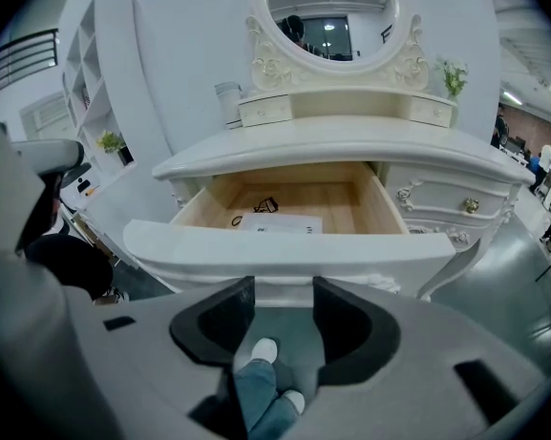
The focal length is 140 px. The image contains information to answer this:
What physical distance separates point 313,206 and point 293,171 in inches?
3.92

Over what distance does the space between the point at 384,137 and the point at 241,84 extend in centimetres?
60.0

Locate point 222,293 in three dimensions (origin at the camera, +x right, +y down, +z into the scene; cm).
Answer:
(-3.2, 4.5, 8.0)

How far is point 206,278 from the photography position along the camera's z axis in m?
0.118

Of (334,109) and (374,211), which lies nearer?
(374,211)

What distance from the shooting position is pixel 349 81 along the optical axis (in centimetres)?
32.4

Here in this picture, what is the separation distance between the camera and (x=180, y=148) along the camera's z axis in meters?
0.720

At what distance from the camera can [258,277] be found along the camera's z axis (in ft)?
0.360

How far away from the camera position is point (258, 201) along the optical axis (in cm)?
32.8

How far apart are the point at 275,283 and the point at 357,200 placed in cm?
25.2

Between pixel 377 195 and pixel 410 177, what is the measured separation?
0.080 meters

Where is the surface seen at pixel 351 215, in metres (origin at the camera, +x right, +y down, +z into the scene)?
(0.145, -0.007, 0.253)

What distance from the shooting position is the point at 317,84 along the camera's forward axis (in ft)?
1.187

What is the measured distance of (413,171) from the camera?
16.5 centimetres

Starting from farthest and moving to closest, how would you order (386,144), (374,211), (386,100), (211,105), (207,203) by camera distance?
(211,105)
(386,100)
(207,203)
(374,211)
(386,144)

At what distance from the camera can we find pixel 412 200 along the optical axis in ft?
0.654

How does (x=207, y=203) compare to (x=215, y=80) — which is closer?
(x=207, y=203)
